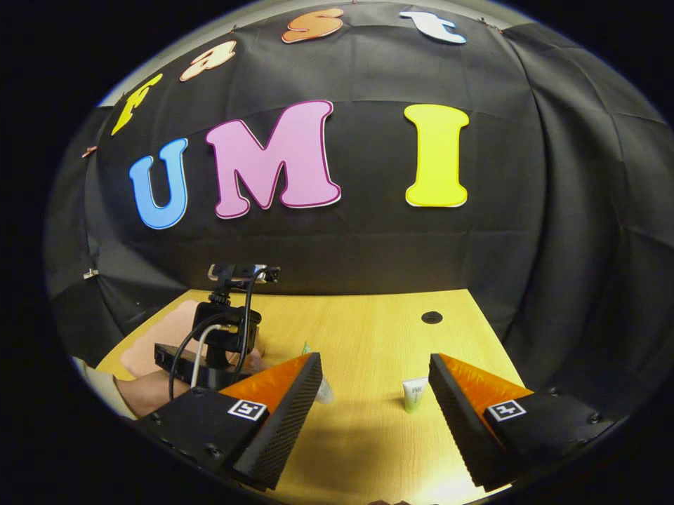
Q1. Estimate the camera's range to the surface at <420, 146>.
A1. 17.8 in

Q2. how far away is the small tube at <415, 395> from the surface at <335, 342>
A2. 10.7 in

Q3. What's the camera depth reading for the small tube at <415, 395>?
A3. 9.2 in

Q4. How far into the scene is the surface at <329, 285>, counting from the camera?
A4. 25.8 in

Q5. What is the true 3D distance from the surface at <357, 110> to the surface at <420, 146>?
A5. 7.2 in

